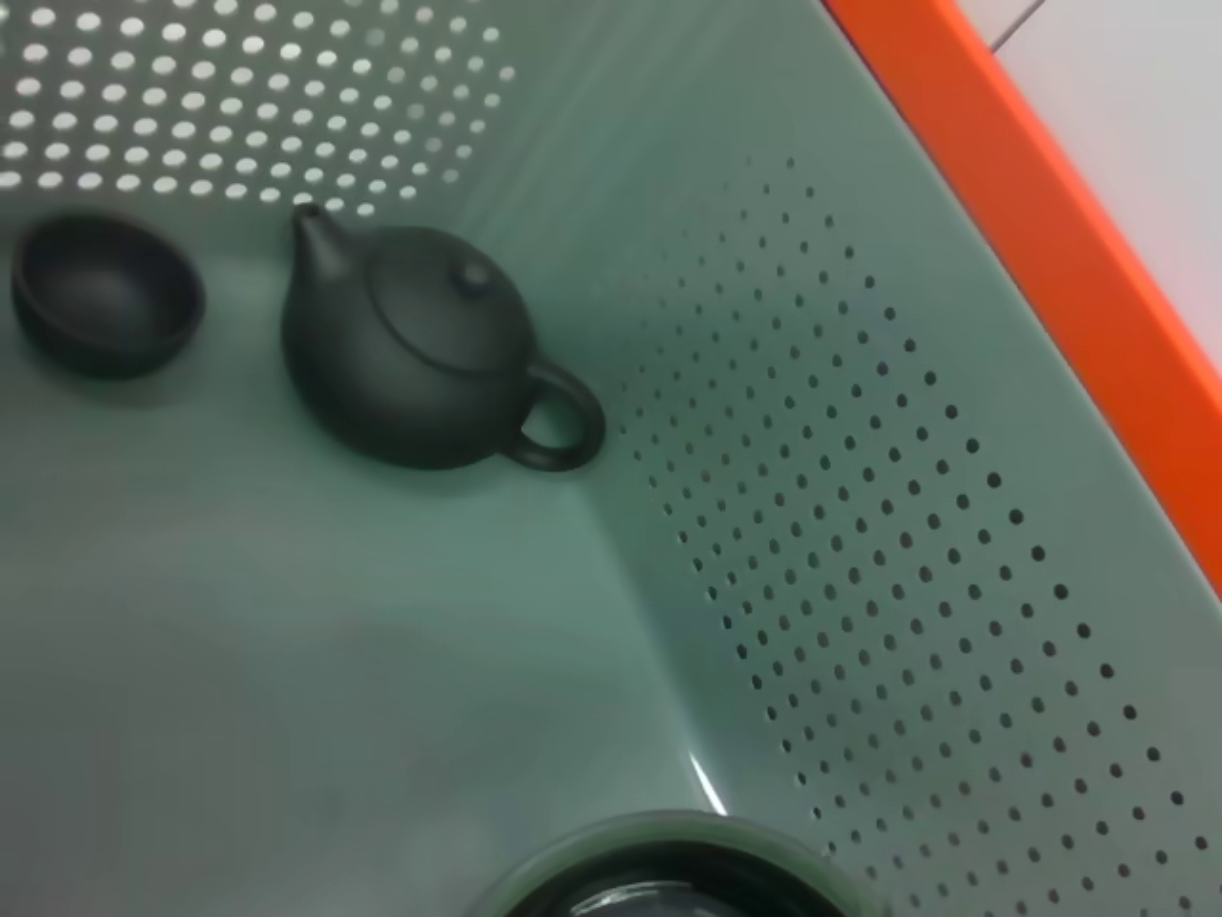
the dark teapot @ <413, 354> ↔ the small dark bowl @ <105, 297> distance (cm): 8.3
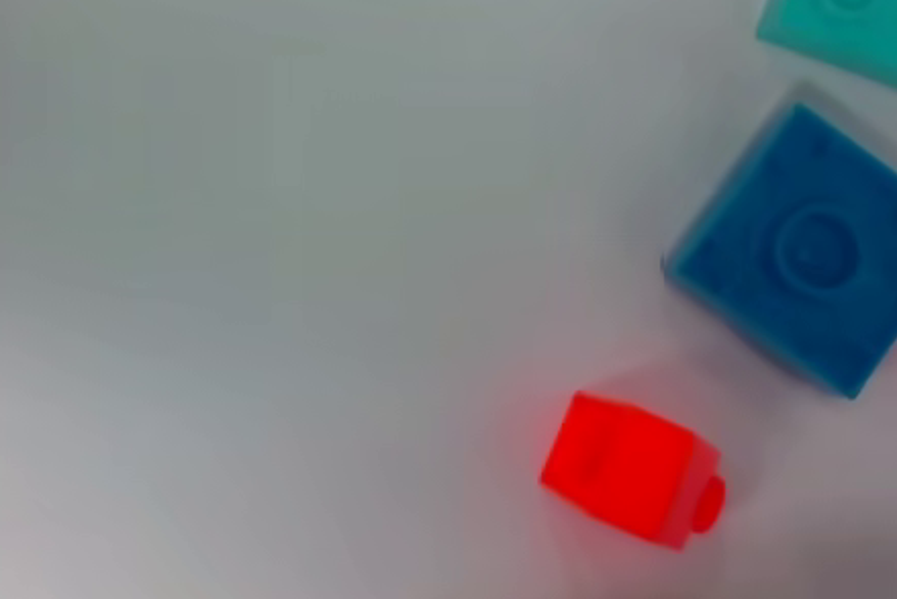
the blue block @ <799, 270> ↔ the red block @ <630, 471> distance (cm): 4.6
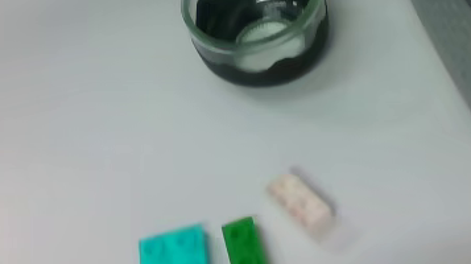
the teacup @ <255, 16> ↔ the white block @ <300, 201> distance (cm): 11.4
